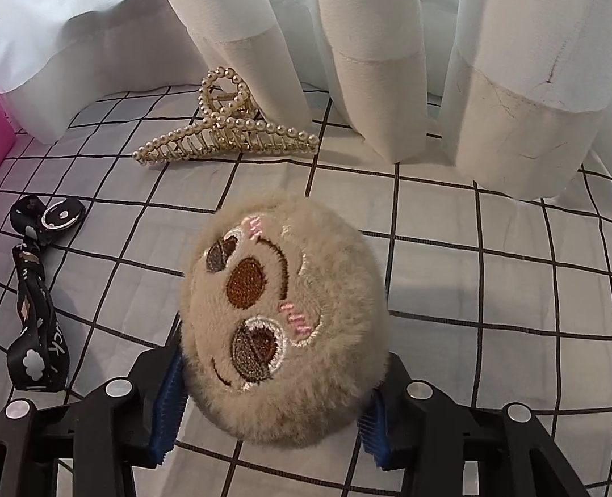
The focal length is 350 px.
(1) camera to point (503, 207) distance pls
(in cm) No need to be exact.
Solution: 17 centimetres.
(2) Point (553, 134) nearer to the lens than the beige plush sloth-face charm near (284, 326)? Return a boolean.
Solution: False
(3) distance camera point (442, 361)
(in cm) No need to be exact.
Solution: 14 centimetres.
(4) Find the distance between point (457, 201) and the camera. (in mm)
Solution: 177 millimetres.
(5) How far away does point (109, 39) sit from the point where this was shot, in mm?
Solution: 218 millimetres.
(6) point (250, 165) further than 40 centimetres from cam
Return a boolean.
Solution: False
